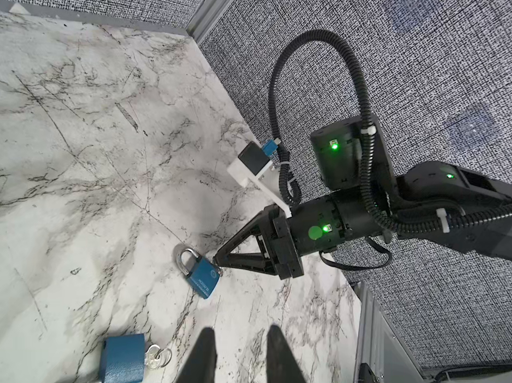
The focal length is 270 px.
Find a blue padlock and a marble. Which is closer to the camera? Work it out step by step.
Blue padlock: pixel (203, 276), depth: about 32.8 cm
Marble: pixel (44, 142), depth: about 27.7 cm
Compare the depths: 27.7 < 32.8
Answer: marble
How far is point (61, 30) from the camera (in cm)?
35.3
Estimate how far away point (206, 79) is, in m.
0.564
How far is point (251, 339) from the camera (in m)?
0.356
